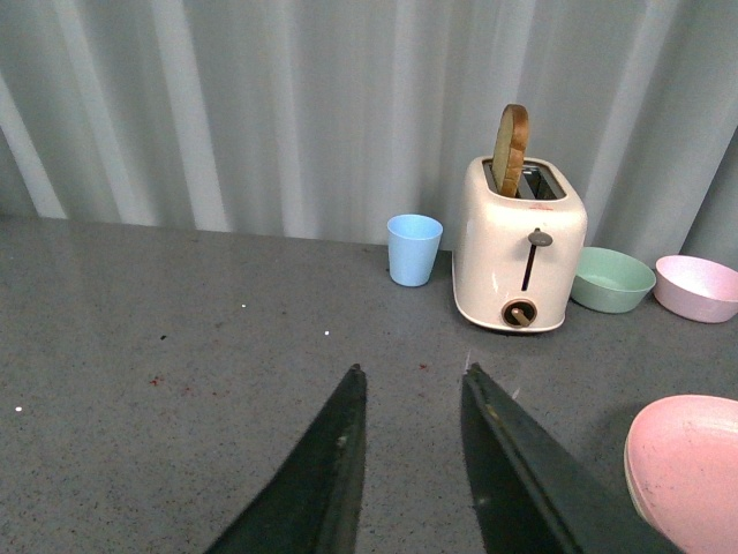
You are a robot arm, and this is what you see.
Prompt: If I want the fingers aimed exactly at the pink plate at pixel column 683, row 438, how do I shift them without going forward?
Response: right: 0.282 meters, then down: 0.264 meters

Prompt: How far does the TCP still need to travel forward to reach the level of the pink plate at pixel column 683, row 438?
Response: 0.215 meters

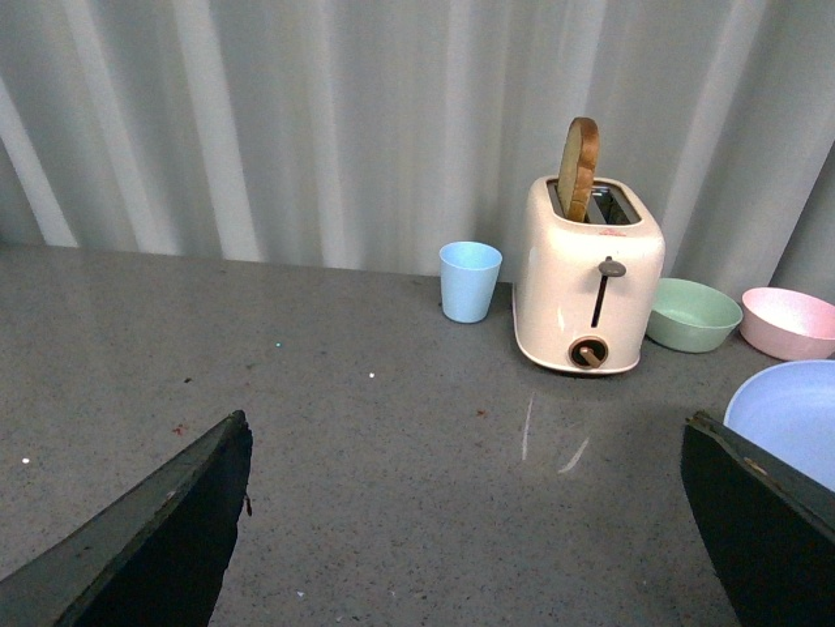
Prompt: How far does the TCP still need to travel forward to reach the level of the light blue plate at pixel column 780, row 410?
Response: 0.227 meters

